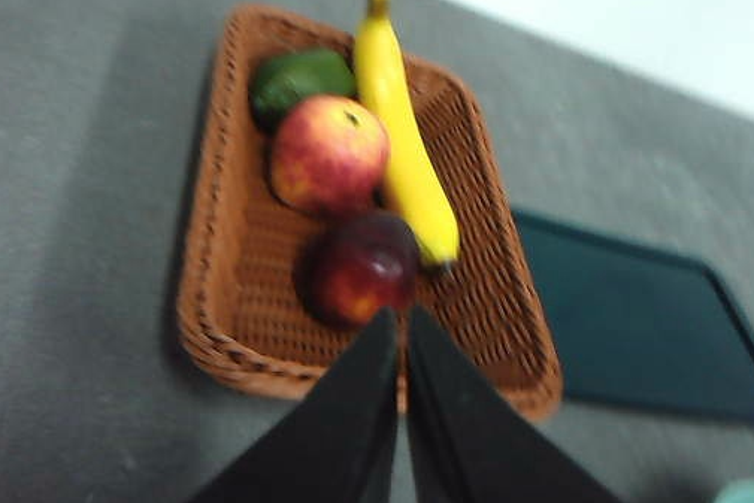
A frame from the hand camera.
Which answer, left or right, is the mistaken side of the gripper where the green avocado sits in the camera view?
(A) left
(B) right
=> (B) right
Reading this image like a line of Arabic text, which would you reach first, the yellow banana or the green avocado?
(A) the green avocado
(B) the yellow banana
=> (B) the yellow banana
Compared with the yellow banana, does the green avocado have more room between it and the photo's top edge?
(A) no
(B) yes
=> (A) no
